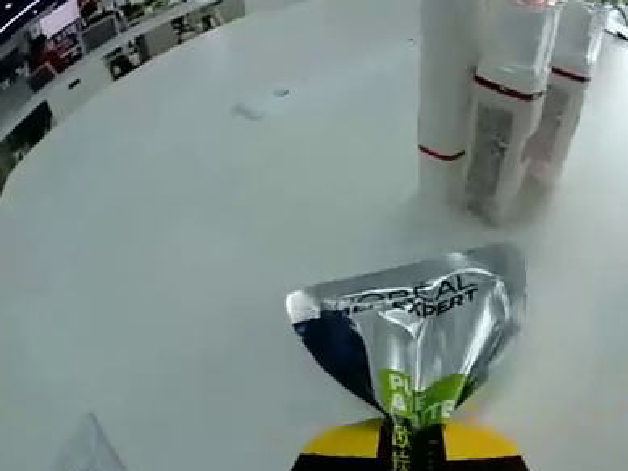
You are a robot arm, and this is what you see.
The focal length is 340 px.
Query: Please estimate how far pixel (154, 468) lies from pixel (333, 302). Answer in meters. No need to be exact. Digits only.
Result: 0.12
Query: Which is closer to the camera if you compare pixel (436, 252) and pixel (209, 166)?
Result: pixel (436, 252)
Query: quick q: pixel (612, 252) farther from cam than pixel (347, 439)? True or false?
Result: true
